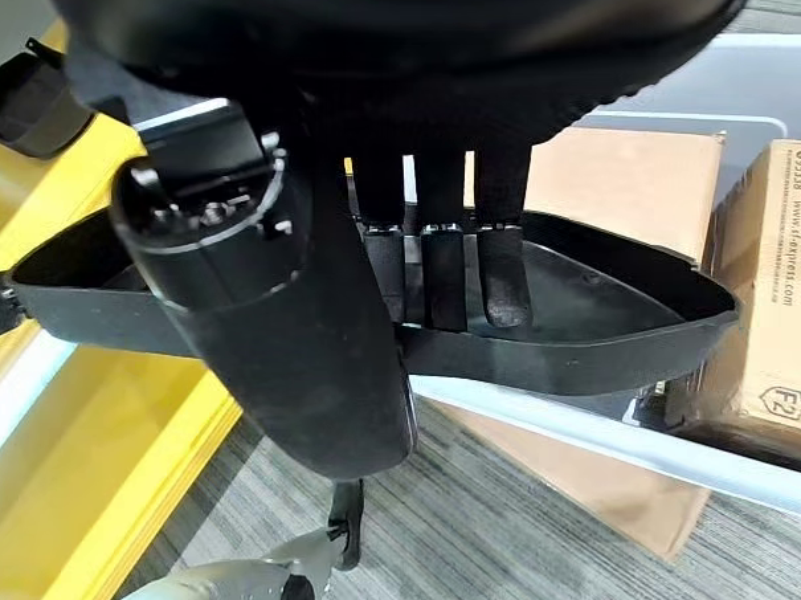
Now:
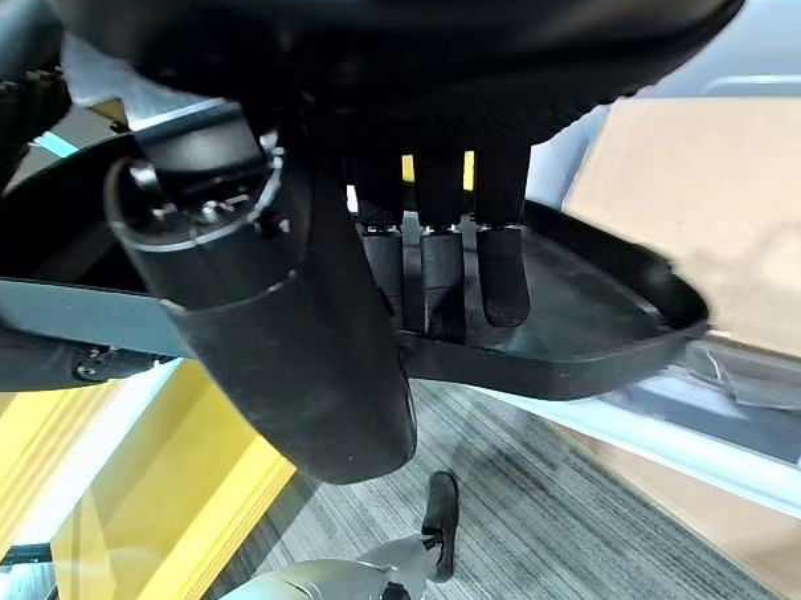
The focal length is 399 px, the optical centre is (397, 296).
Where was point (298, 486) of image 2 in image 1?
[197, 499]
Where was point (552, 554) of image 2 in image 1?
[446, 525]
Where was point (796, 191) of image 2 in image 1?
[608, 205]
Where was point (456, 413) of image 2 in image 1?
hidden
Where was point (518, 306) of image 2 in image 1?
moved
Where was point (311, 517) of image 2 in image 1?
[213, 528]
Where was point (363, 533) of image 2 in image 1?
[267, 534]
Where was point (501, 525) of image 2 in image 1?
[402, 506]
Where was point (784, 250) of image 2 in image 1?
hidden
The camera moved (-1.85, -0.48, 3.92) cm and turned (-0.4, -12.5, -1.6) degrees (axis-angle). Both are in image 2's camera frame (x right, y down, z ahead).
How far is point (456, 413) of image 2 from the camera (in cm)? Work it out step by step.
Match in image 1: hidden, so can't triangulate
Estimated depth ~ 80.3 cm
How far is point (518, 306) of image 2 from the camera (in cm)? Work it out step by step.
Match in image 1: it moved, so can't triangulate
Estimated depth ~ 12.3 cm
